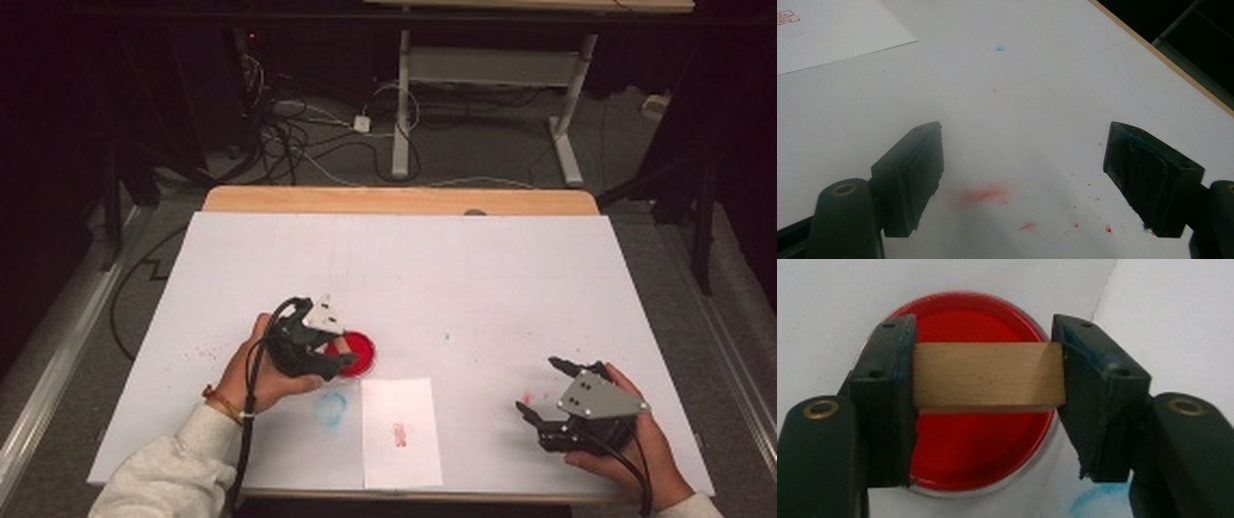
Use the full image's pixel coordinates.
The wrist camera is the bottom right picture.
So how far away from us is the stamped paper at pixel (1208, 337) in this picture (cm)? 16.4
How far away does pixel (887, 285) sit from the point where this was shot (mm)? 166
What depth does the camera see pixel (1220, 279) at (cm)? 17.1
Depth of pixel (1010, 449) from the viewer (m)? 0.135
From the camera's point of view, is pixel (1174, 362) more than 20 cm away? No
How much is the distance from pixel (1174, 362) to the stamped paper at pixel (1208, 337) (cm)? 1.8
